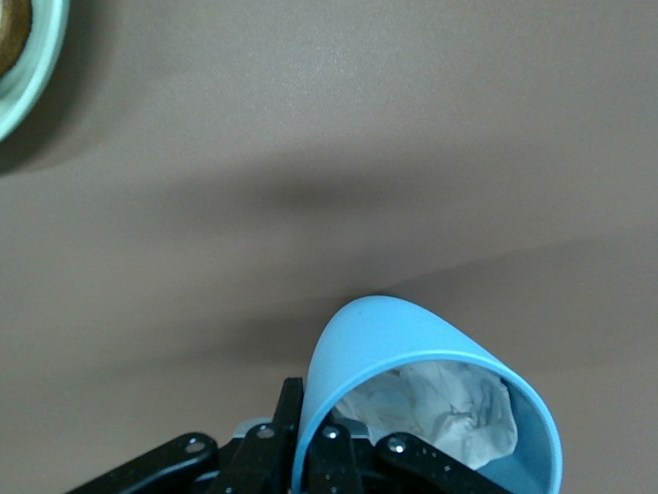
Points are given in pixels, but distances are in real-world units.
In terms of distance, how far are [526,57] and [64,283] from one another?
251 mm

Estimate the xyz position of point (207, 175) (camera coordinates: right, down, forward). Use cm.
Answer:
(-6.0, -3.6, 19.1)

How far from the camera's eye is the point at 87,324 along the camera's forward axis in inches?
8.37

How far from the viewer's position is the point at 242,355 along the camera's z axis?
221mm

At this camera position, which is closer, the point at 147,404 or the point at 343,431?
the point at 343,431

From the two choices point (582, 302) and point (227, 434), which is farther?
point (227, 434)

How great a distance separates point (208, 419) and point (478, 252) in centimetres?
18.0

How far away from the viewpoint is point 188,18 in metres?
0.170

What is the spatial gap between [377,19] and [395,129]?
0.047 m

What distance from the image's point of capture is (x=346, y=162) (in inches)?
7.50

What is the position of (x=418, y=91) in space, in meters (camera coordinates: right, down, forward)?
(0.040, -0.073, 0.182)

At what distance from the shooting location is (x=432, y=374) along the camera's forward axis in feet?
0.580

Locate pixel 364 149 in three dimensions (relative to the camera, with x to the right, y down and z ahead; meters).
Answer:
(0.015, -0.048, 0.189)

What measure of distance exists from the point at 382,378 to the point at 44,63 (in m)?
0.196

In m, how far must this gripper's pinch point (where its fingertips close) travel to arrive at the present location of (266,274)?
0.070

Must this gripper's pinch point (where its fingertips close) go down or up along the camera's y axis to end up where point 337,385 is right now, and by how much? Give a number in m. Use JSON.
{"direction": "up", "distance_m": 0.023}

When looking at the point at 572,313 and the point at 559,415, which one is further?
the point at 559,415

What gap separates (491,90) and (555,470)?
0.157 meters

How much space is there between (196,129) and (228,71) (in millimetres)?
30

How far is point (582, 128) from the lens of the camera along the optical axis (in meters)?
0.188

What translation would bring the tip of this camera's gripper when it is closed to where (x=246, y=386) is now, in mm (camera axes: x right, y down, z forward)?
(-39, 15, 62)

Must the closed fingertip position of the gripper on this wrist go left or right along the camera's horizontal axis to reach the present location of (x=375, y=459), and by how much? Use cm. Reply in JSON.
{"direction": "right", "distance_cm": 2.2}

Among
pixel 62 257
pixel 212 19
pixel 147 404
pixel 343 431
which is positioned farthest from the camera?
pixel 147 404

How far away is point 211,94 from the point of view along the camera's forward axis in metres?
0.180

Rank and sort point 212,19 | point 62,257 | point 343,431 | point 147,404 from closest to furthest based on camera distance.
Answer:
point 343,431
point 212,19
point 62,257
point 147,404

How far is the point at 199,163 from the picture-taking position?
0.619ft

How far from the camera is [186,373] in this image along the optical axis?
0.223 meters
